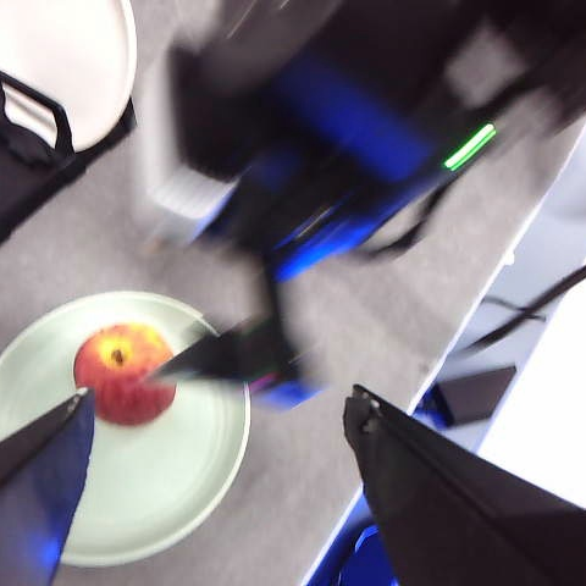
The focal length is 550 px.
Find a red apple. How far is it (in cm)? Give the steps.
Location: (112, 360)
Opposite edges: (118, 325), (128, 424)
Apparent size = sqrt((128 - 118)^2 + (424 - 325)^2) = 100 px
Actual size ≈ 7.0 cm
Depth = focal length * actual size / apparent size = 550 * 7.0 / 100 = 38.5 cm
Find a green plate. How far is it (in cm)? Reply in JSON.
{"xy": [159, 475], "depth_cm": 40.0}
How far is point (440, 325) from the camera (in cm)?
45.8
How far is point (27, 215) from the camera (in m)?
0.527
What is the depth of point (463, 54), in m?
0.170
